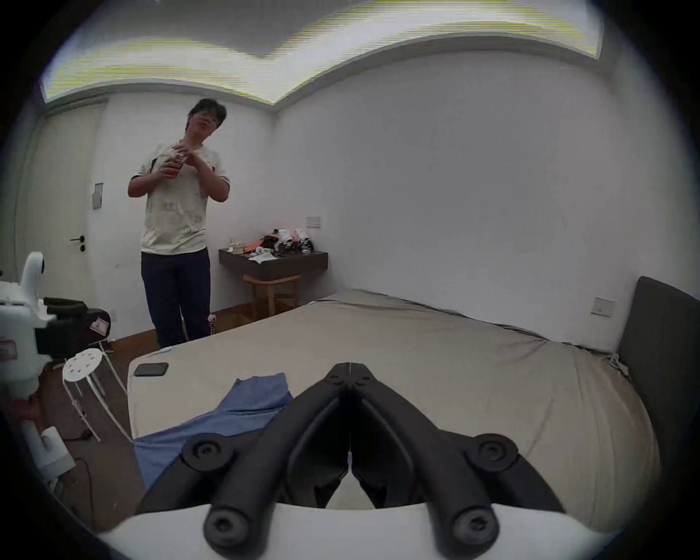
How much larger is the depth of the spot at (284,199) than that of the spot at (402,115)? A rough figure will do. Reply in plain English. That's about 70 centimeters.
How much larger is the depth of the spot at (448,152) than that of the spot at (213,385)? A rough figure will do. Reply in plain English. That's about 47 centimeters.
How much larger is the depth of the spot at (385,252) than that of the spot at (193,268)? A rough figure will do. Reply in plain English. That's about 42 centimeters.
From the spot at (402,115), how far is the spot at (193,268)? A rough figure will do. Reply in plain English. Roughly 158 centimeters in a straight line.
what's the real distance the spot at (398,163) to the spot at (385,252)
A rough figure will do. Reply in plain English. roughly 59 centimeters
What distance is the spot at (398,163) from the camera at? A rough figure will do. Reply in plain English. About 116 centimeters from the camera.
